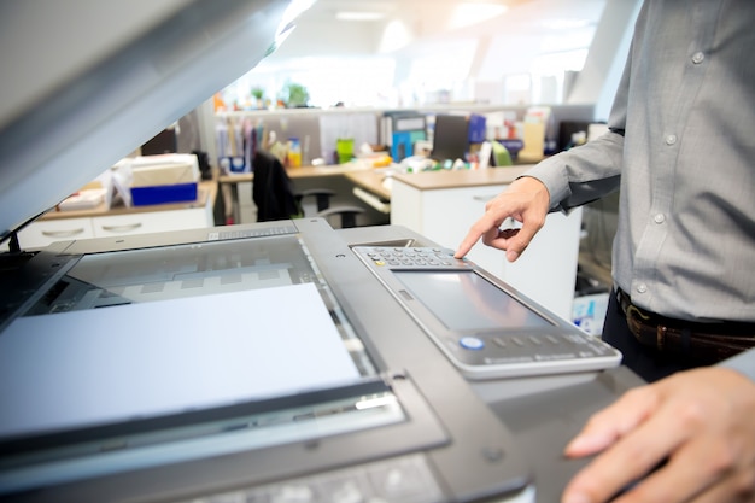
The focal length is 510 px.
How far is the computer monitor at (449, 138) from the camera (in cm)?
348.8
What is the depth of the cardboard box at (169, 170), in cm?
218.9
